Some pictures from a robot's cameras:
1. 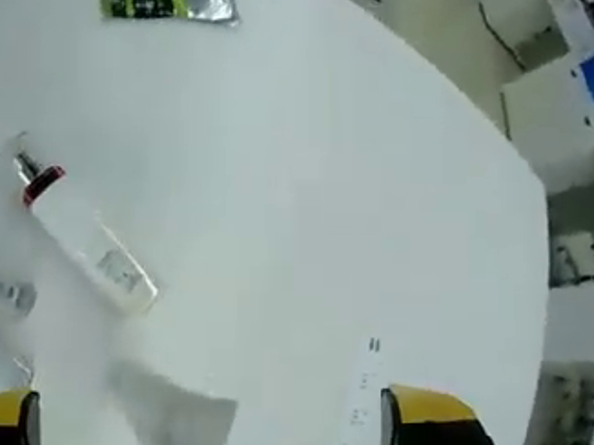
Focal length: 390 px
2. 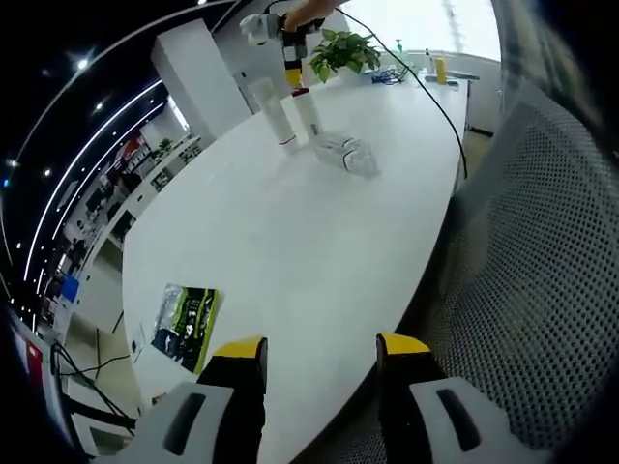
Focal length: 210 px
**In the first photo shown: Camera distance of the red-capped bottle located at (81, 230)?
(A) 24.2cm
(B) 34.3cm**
(A) 24.2cm

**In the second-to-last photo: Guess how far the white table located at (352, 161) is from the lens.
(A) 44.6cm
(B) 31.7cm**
(A) 44.6cm

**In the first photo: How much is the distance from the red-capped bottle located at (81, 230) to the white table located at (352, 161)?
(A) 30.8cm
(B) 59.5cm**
(A) 30.8cm

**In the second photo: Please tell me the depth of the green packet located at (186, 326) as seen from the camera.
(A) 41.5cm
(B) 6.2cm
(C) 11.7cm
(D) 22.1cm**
(D) 22.1cm

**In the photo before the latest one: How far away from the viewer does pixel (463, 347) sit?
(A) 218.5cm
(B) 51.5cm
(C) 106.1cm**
(B) 51.5cm

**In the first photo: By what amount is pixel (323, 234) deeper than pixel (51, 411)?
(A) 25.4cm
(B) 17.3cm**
(B) 17.3cm

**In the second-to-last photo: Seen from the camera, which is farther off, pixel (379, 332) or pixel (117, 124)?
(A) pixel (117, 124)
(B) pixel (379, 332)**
(B) pixel (379, 332)

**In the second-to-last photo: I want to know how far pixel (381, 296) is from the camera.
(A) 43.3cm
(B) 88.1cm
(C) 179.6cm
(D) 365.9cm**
(A) 43.3cm

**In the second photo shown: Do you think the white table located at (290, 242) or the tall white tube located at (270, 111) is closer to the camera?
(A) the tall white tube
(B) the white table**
(B) the white table

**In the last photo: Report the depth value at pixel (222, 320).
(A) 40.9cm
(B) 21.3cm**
(B) 21.3cm

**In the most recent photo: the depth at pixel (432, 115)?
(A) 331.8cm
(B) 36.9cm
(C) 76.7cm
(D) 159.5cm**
(B) 36.9cm

